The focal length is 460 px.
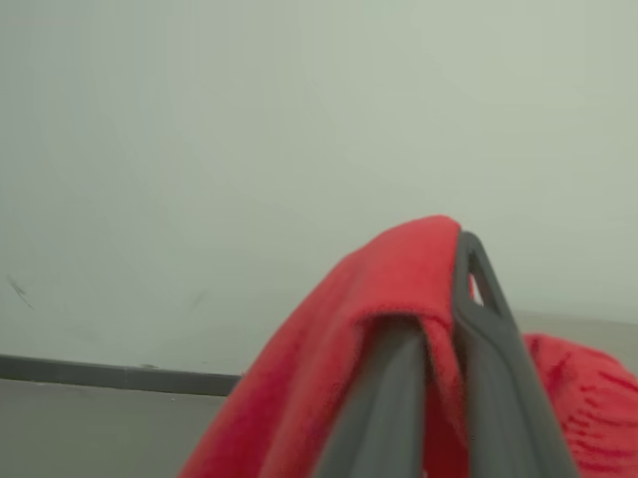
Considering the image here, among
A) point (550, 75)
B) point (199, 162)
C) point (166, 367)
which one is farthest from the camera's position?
point (166, 367)

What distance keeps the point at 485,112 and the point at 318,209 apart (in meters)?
0.305

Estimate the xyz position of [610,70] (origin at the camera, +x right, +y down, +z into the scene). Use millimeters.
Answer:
(435, -260, 633)

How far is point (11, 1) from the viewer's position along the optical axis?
0.713 metres

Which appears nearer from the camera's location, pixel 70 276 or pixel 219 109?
pixel 219 109

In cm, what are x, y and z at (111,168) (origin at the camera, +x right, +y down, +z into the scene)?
(-30.4, -10.4, 77.7)

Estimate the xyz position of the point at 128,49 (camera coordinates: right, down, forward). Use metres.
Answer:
(-0.257, -0.260, 0.717)

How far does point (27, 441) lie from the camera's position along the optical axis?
2.541ft

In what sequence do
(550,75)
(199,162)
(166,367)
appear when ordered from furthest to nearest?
(166,367) > (199,162) > (550,75)

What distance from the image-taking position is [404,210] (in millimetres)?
738

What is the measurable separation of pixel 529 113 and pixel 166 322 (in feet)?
2.304

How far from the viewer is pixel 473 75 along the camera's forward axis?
26.24 inches

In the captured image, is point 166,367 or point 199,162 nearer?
point 199,162

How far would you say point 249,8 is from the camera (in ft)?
2.226

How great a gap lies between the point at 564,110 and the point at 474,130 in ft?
0.471

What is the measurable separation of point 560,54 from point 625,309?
48.6cm

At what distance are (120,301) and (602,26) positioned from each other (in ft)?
2.897

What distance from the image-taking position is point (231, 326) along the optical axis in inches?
33.91

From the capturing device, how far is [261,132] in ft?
2.415

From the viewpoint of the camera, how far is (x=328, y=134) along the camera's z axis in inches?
28.59

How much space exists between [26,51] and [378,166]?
50.9cm

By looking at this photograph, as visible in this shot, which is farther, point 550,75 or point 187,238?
point 187,238

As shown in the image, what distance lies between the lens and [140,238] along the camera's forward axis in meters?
0.814
